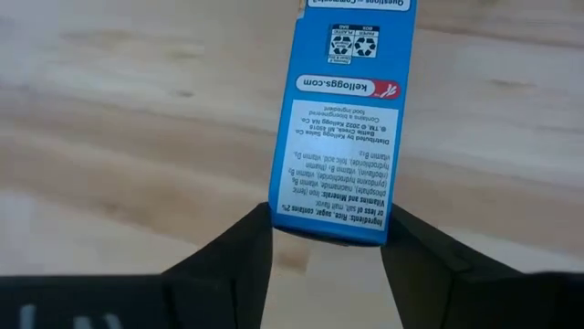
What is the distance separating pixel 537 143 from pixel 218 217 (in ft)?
0.623

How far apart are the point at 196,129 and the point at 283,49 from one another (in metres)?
0.078

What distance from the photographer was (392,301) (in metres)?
0.165

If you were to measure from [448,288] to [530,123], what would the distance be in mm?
151

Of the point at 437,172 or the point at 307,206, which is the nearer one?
the point at 307,206

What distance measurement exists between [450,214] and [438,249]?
0.361 ft

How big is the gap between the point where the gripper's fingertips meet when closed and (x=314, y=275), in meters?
0.080

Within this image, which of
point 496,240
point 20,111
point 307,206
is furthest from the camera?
point 20,111

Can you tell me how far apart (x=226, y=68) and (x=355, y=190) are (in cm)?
14.1

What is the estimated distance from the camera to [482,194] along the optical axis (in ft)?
0.535

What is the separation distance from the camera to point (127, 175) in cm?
20.1

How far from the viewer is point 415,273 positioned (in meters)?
0.074

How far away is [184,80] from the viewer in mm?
201

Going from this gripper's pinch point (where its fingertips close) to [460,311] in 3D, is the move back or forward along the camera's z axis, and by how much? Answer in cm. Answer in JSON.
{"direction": "back", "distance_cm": 5.2}

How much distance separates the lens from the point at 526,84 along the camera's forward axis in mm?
165

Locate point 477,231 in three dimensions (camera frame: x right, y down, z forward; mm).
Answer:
(101, 36, 162)

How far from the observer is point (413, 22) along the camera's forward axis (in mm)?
101

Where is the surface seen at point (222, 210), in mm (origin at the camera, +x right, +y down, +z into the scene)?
(-46, 28, 188)

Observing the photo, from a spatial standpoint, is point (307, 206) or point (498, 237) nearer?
point (307, 206)

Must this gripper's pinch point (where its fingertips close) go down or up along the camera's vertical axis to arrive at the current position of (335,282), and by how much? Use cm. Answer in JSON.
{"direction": "down", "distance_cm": 4.9}

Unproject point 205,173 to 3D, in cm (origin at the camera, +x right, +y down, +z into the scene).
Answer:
(-5.8, 0.4, 19.2)

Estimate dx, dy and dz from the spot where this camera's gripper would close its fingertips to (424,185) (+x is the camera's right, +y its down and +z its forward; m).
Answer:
(0.064, -0.007, 0.060)

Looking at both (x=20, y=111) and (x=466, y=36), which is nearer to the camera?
(x=466, y=36)

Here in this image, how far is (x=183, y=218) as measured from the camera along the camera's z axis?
191 mm

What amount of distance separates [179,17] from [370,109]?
175 millimetres

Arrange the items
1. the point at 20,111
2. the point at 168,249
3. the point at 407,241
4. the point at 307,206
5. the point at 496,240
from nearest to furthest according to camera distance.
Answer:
the point at 407,241, the point at 307,206, the point at 496,240, the point at 168,249, the point at 20,111

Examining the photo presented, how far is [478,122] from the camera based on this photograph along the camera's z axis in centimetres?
16.7
